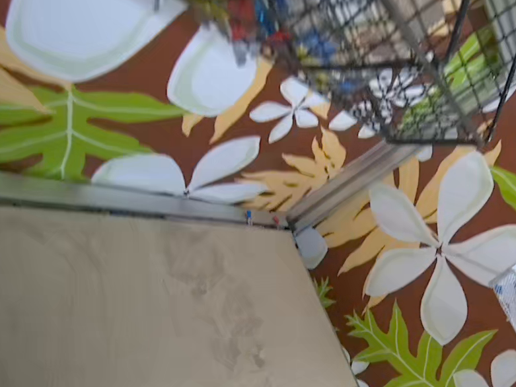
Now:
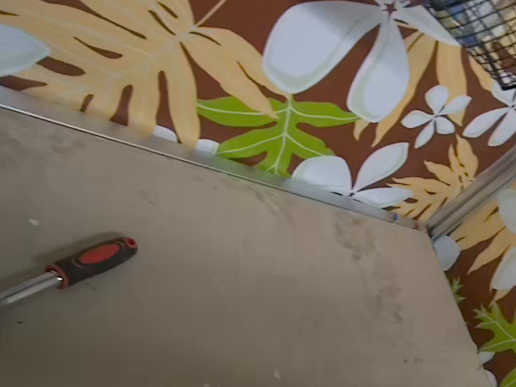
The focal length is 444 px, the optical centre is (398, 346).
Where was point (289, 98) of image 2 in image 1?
[68, 87]
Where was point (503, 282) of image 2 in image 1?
[376, 288]
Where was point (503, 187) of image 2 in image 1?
[375, 181]
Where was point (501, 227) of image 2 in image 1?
[374, 226]
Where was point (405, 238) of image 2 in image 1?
[263, 246]
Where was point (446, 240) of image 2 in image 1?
[311, 234]
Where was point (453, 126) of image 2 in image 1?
[316, 119]
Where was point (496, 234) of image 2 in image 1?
[368, 233]
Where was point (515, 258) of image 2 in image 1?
[389, 263]
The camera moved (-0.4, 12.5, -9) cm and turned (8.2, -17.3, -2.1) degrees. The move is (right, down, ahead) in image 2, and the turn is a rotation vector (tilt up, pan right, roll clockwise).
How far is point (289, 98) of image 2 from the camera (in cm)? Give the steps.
In image 1: (68, 87)
Lens distortion: small, but non-square pixels can throw off triangulation
Estimated depth ≈ 49.4 cm
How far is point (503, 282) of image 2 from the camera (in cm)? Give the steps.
In image 1: (376, 288)
Lens distortion: small
Corrected for the turn = (376, 288) rotated by (-8.2, 17.3, 2.1) degrees = (513, 353)
Disparity in y = 353 − 282 = 71 px
Pixels from centre = 353 − 346 = 7 px
Depth = (focal length × move down − pixels from centre × move ahead) / disparity = (444 × 12.5 − 7 × (-9)) / 71 = (5550 − (-63)) / 71 = 5613 / 71 = 79.1 cm
